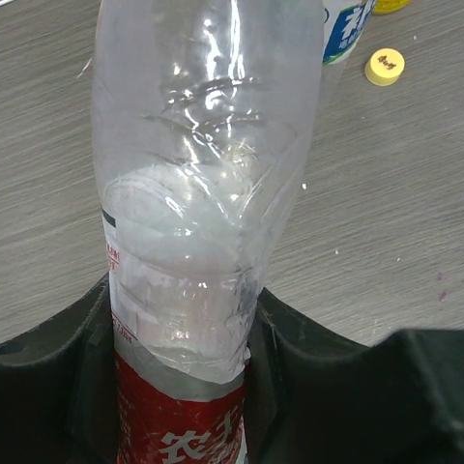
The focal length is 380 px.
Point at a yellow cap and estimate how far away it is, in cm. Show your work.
Position in the image: (386, 65)
Opposite edges: (370, 81), (398, 53)
Apparent size = √((398 - 370)² + (81 - 53)²) = 40 px
Physical size ≈ 3.3 cm
Distance = focal length × physical size / apparent size = 380 × 3.3 / 40 = 31.4 cm
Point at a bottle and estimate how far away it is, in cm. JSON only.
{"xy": [345, 19], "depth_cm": 22.1}
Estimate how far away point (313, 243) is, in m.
0.32
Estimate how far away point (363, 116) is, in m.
0.33
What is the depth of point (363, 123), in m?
0.33
